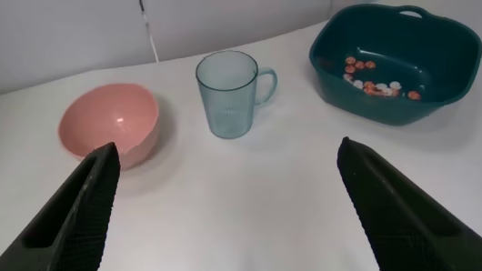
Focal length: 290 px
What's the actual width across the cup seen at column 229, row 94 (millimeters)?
That'd be about 80 millimeters.
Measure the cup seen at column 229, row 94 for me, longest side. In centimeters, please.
Probably 12.3 centimeters.
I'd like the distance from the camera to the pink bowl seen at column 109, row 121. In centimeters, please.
Approximately 49.1 centimeters.
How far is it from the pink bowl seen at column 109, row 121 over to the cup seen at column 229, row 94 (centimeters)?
~22.3 centimeters
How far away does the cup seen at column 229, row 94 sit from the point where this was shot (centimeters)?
37.8 centimeters.
